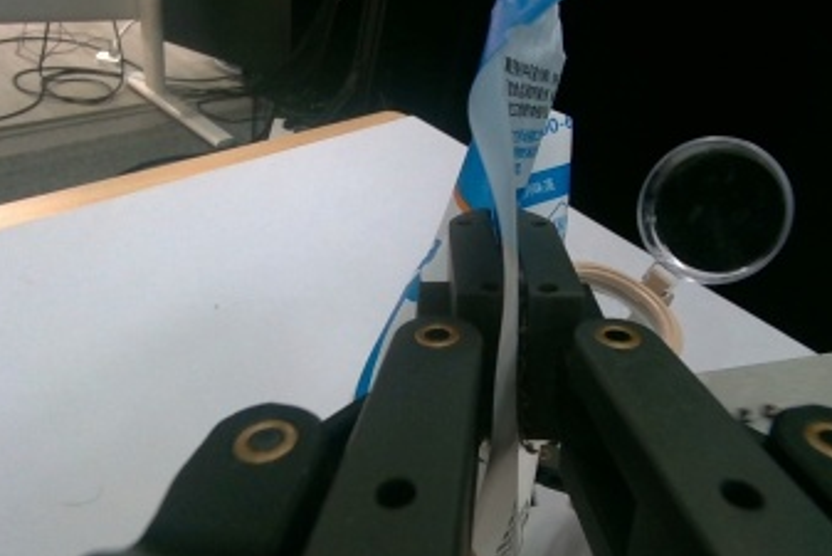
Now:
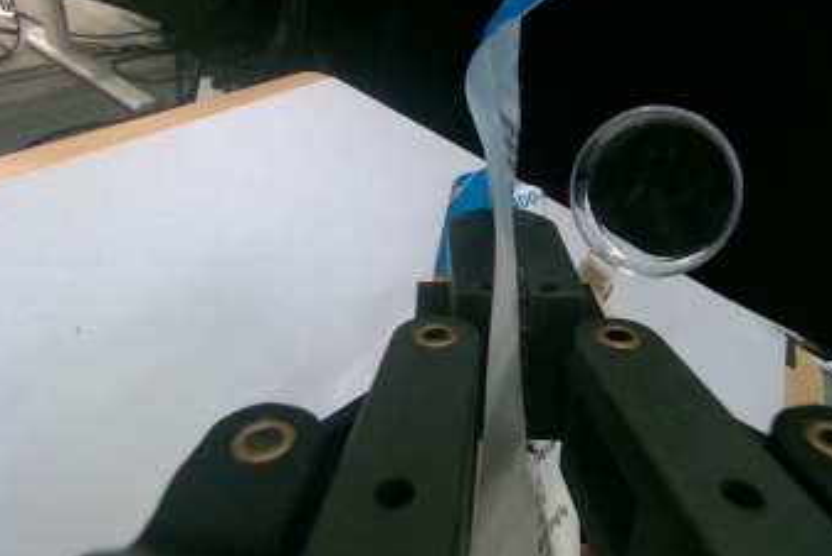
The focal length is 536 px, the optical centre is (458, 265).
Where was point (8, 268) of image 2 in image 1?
[160, 255]
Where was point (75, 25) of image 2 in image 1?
[170, 71]
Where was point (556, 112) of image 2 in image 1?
[610, 158]
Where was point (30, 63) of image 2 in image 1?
[129, 102]
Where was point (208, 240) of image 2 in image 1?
[314, 245]
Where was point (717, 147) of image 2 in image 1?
[770, 173]
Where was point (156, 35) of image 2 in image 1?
[237, 80]
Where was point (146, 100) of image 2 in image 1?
[225, 137]
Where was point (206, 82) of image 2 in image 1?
[278, 123]
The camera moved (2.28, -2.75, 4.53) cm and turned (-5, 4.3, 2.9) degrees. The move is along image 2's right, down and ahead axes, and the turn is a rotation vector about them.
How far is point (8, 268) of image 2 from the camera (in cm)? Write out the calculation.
Match in image 1: (160, 255)
Lens distortion: small
Corrected for the turn = (160, 255) rotated by (5, -4.3, -2.9) degrees = (102, 223)
Parallax in x = 102 − 8 = 94 px
Pixels from centre = 102 − 458 = -356 px
Depth = (focal length × move right − pixels from centre × move ahead) ÷ parallax = (536 × 2.28 − (-356) × 4.53) ÷ 94 = (1222.08 − (-1612.68)) ÷ 94 = 2834.76 ÷ 94 = 30.2 cm
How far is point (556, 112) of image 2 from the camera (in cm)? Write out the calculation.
Match in image 1: (610, 158)
Lens distortion: small
Corrected for the turn = (610, 158) rotated by (5, -4.3, -2.9) degrees = (563, 104)
Parallax in y = 104 − 112 = -8 px, too small to triangulate
Depth ≈ 93.1 cm
